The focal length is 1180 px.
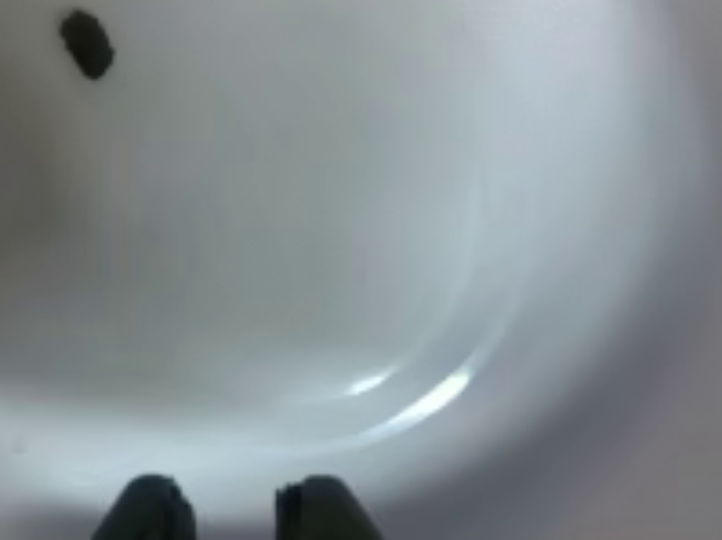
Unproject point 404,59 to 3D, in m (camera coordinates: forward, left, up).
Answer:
(0.134, -0.005, 0.024)

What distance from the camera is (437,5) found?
13.3 cm

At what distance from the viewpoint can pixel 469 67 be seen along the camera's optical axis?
13.6cm

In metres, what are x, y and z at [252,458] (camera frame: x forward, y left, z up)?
(0.141, 0.013, -0.022)

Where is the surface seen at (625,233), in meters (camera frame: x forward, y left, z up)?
(0.144, -0.031, 0.005)

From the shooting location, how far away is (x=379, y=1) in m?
0.131

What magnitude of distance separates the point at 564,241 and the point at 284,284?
0.034 meters

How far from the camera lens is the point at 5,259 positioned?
131 mm

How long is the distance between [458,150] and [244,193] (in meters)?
0.025

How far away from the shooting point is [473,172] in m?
0.140

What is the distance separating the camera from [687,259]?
144 millimetres

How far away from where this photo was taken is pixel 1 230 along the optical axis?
13.0 centimetres

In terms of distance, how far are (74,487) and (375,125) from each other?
0.178 ft

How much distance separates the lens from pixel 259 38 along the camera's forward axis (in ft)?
0.427

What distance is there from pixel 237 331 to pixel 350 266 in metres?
0.015

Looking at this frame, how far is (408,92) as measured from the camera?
136 mm

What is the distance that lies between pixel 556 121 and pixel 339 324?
3.5 centimetres

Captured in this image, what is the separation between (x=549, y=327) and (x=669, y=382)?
1.5 centimetres
